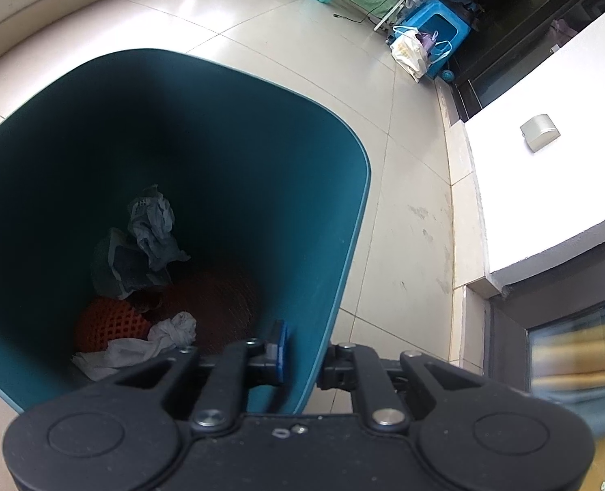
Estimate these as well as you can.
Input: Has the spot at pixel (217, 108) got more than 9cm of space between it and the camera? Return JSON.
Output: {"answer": true}
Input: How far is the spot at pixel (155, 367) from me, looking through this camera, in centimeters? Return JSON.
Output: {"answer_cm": 7.4}
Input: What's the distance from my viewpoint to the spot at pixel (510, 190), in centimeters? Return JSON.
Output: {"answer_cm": 65.8}
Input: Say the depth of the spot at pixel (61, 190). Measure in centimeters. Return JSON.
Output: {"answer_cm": 18.1}
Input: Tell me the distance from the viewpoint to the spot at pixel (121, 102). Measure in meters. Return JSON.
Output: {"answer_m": 0.184}
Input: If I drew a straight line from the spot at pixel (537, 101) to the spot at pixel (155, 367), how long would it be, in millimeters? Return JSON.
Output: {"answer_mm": 1102}
